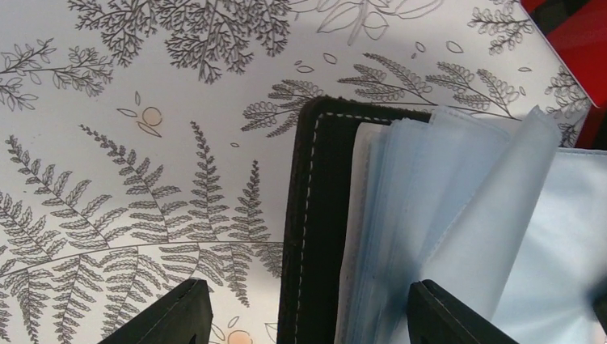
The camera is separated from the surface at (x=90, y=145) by 13.6 cm.
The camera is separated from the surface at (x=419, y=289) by 8.9 cm.
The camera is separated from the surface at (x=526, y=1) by 12.9 cm.
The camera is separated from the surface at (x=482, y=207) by 11.1 cm.
